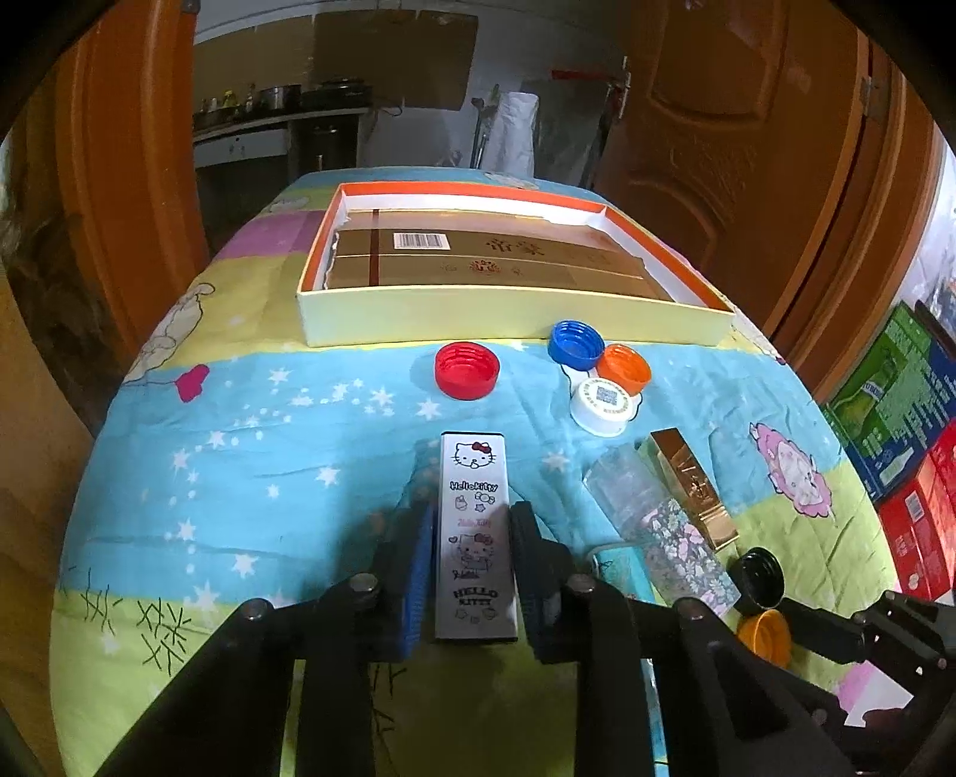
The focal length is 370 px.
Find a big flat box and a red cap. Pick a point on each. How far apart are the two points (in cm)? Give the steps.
Big flat box: pixel (508, 320), depth ≈ 19.2 cm
Red cap: pixel (466, 369), depth ≈ 17.2 cm
Difference in the image plane ≈ 3.7 cm
Depth difference = 19.2 − 17.2 = 2.0 cm
Distance = √(difference in the image plane² + depth difference²) = √(3.7² + 2.0²) = 4.2 cm
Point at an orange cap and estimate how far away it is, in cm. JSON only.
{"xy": [625, 369], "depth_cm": 19.0}
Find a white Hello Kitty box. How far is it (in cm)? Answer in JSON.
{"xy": [475, 538], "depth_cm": 11.3}
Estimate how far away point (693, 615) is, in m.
0.06
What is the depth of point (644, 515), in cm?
11.9
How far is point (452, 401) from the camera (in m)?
0.17
